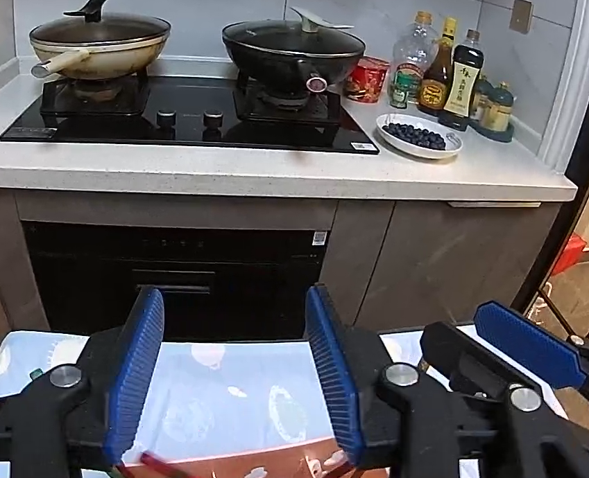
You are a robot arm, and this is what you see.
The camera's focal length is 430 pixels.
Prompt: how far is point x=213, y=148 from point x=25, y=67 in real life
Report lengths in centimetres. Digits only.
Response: 75.0

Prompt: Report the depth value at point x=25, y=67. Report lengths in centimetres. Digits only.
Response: 99.2

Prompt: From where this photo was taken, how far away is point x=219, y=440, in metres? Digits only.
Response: 0.383

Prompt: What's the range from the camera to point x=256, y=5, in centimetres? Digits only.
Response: 104.7

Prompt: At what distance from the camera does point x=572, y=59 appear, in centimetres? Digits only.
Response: 83.0

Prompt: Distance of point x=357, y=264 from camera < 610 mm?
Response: no

